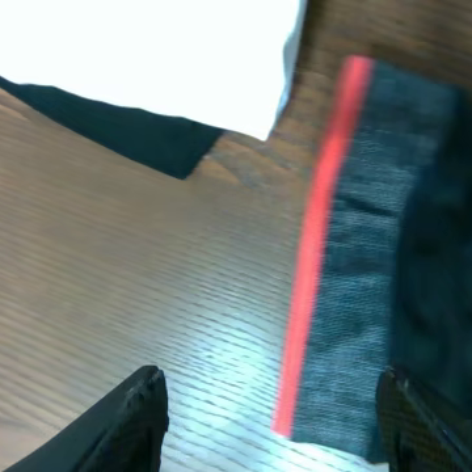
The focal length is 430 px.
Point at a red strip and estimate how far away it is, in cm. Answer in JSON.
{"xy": [355, 72], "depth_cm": 22.4}
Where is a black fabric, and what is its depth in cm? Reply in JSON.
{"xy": [167, 142], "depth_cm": 23.8}
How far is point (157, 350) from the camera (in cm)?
25.1
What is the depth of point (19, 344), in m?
0.260
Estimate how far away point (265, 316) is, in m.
0.243
